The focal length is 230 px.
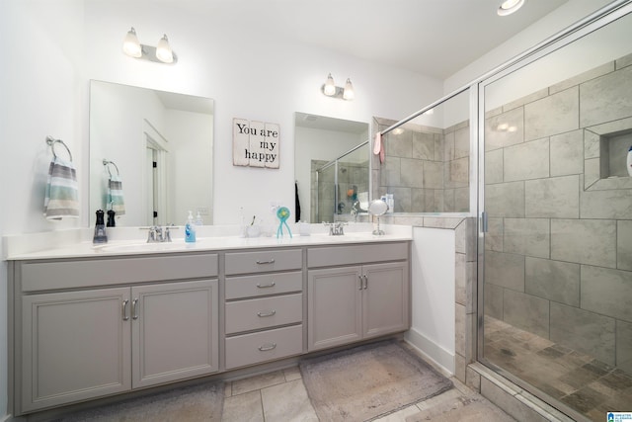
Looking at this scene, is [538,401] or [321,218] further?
[321,218]

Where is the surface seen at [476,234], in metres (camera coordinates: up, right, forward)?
(-0.15, 1.05, 1.48)

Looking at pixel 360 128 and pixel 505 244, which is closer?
pixel 505 244

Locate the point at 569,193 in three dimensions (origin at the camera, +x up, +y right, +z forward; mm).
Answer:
(119, 1698, 1519)

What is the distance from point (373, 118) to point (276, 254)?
1836mm

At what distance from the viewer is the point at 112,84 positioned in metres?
1.66

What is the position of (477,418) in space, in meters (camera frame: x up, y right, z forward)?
(-1.09, 0.85, 1.19)

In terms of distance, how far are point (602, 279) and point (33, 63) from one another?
362 centimetres

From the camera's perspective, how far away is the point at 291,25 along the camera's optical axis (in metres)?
1.97

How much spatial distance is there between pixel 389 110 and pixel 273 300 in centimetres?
229

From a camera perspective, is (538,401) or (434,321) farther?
(434,321)

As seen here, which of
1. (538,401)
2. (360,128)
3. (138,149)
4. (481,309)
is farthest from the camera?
(360,128)

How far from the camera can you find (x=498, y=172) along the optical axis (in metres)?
1.58

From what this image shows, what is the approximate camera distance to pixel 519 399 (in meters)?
1.18

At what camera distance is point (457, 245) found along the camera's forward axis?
1.50 m

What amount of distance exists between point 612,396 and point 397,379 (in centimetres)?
112

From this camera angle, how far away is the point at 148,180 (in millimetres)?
1743

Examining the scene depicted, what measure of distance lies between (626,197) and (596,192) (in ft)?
0.38

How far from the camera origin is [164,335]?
1262 mm

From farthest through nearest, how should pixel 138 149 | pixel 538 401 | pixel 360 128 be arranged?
pixel 360 128
pixel 138 149
pixel 538 401

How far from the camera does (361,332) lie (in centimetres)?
169

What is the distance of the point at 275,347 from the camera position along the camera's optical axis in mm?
1464

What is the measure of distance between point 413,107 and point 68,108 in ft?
9.99
